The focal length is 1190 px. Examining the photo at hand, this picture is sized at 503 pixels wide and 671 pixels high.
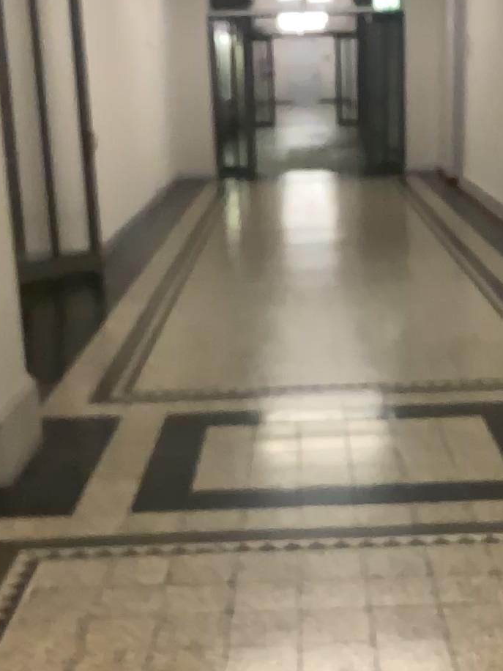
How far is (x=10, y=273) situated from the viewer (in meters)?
4.74

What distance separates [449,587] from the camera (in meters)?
3.49

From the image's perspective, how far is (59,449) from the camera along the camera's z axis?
16.1 ft

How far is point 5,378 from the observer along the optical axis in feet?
15.5

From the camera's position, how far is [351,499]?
4.23 m

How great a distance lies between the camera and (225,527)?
406 cm
